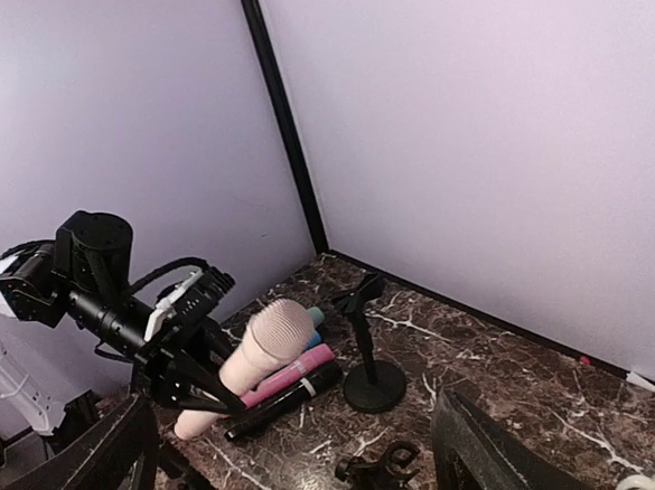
The microphone near [278, 333] sits 19.6 cm from the gripper's fingertips.
